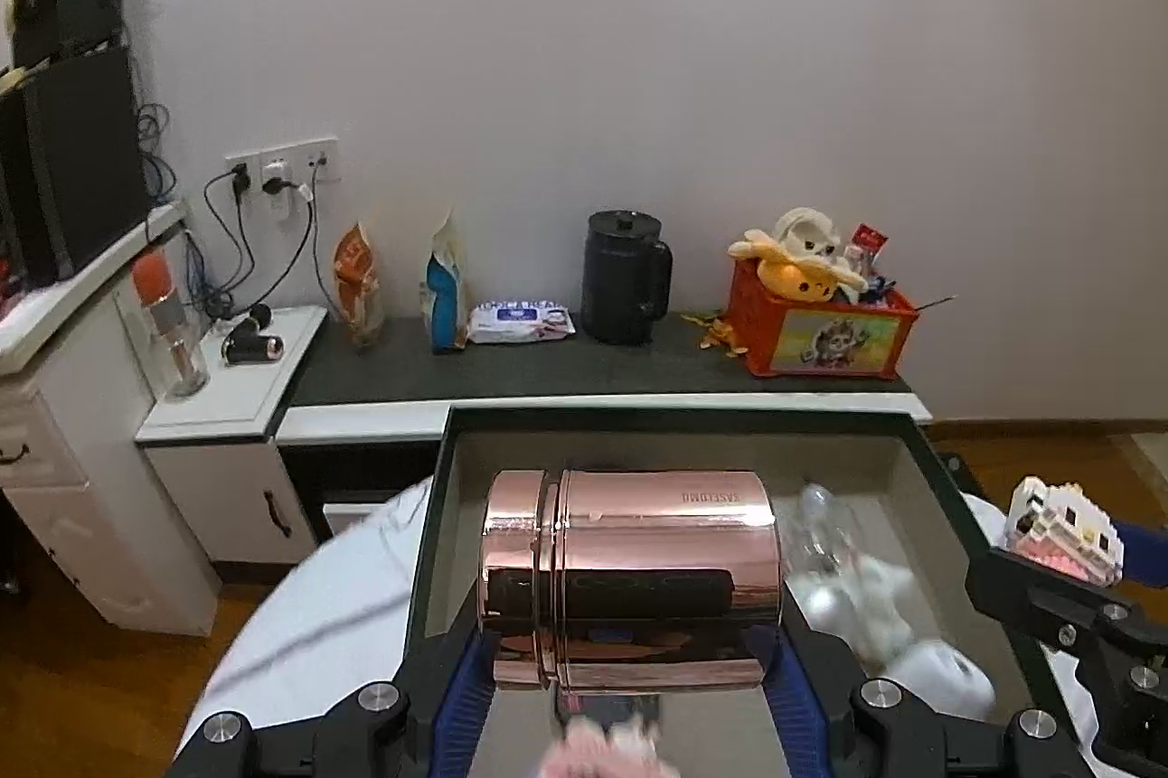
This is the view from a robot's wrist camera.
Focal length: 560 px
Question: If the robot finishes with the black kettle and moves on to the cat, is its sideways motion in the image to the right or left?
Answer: Right

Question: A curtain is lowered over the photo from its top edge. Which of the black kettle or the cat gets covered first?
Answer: The black kettle

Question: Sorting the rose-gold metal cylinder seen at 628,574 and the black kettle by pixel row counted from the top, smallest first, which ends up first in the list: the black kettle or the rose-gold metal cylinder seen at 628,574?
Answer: The black kettle

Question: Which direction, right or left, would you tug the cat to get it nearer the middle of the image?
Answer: Left

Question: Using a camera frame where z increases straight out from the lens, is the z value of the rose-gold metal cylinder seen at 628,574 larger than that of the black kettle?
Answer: No

